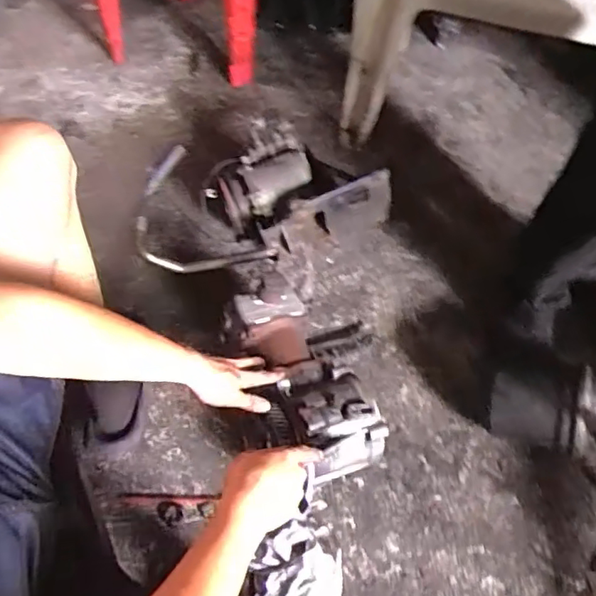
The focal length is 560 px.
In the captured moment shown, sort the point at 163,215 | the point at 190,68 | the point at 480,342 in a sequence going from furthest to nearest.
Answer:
the point at 190,68 > the point at 163,215 > the point at 480,342

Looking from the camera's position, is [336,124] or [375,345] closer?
[375,345]

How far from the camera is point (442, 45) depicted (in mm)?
1850

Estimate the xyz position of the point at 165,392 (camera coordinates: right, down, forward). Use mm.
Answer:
(-235, 167, 1000)

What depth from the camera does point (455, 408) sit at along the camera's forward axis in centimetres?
103.5

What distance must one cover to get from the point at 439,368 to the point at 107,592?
28.57 inches

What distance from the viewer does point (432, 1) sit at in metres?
1.207

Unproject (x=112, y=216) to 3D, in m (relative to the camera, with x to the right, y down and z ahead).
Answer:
(-0.400, -0.175, 1.213)

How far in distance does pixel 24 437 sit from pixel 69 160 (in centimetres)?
31.2

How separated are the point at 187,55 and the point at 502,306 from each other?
3.887 feet

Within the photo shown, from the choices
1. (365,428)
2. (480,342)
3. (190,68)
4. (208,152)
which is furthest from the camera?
(190,68)

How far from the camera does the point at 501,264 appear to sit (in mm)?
1151

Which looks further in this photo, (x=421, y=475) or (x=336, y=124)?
(x=336, y=124)

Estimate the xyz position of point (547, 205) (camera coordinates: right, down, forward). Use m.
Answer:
(0.481, -0.178, 1.088)

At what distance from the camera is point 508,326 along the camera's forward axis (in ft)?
3.411

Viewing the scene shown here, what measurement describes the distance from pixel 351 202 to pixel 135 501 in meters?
0.668

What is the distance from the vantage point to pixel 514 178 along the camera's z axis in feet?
4.914

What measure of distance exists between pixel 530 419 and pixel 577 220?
335 mm

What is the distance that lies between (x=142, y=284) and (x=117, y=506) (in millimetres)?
434

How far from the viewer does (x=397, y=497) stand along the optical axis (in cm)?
92.4

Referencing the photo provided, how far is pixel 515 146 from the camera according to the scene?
164.7cm

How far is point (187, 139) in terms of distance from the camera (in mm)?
1442

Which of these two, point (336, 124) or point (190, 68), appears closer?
point (336, 124)
